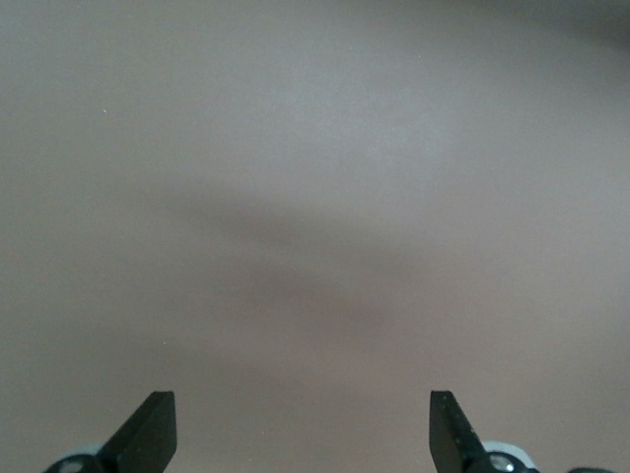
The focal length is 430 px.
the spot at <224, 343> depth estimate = 0.539 m
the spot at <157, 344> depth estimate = 0.543 m
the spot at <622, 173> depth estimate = 0.484 m
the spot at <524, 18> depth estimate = 0.460 m
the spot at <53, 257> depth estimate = 0.531 m
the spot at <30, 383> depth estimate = 0.559 m
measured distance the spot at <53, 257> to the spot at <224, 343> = 0.230 m
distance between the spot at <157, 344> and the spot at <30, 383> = 0.176 m
